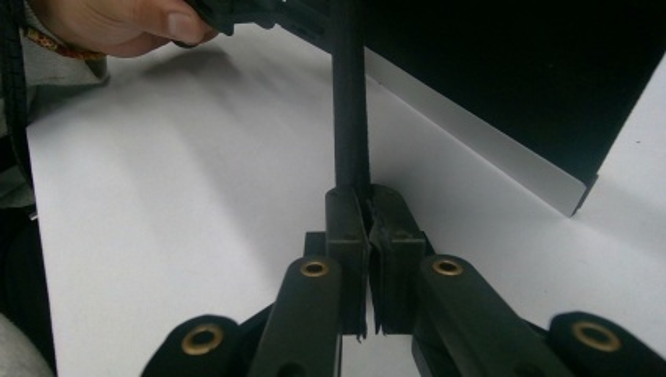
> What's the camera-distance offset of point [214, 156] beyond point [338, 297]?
roughly 0.132 m
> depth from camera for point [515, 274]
roughly 0.128 m
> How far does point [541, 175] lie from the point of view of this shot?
roughly 0.141 m
